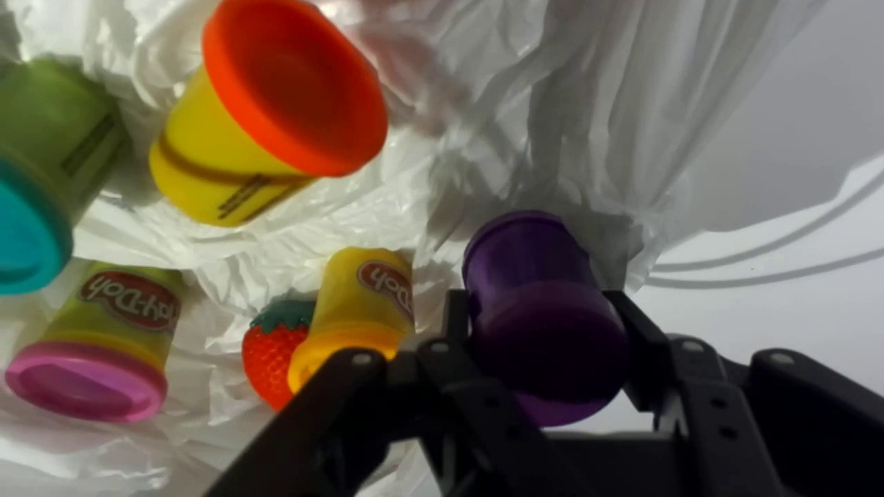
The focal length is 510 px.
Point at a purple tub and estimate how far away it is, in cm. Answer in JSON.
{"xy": [534, 304], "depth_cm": 12.7}
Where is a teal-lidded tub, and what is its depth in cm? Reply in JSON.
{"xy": [52, 166], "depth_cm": 12.7}
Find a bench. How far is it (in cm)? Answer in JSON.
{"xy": [780, 318], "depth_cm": 26.5}
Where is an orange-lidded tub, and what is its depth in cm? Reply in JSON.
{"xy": [269, 117], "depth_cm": 11.3}
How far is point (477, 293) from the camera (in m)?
0.151
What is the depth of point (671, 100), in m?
0.150
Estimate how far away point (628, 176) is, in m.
0.161
